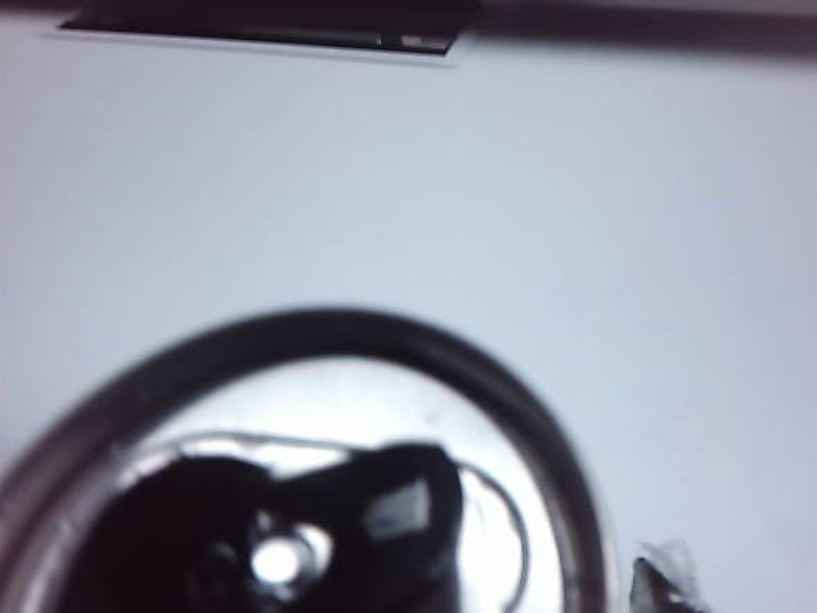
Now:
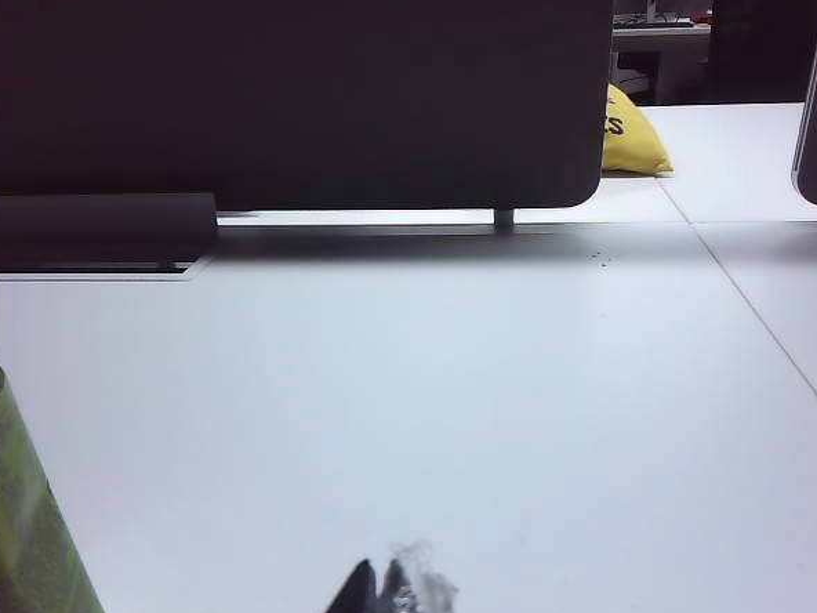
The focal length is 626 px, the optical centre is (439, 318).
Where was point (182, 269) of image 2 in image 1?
[440, 50]
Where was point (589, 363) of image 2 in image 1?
out of view
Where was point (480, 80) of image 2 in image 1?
out of view
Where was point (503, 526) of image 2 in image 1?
out of view
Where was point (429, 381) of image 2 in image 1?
out of view
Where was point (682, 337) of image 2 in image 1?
out of view
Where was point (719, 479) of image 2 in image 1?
out of view
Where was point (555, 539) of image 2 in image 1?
out of view
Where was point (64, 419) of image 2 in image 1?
[338, 271]
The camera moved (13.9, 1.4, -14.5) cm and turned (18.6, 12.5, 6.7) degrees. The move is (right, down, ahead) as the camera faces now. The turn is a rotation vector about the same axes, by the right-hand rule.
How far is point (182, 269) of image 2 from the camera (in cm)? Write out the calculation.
In image 1: (440, 50)
Lens distortion: small
With the camera's turn undone = (440, 50) rotated by (-18.6, -12.5, -6.7) degrees = (287, 274)
Shift in x = 287 - 182 = 105 px
Pixels from centre = 287 - 439 = -152 px
Depth = (focal length · move right - pixels from centre · move ahead) / shift = (626 · 13.9 - (-152) · (-14.5)) / 105 = (8701.4 - 2204) / 105 = 6497.4 / 105 = 61.9 cm
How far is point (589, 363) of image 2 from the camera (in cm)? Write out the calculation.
In image 1: out of view, so can't triangulate
Depth ≈ 44.0 cm
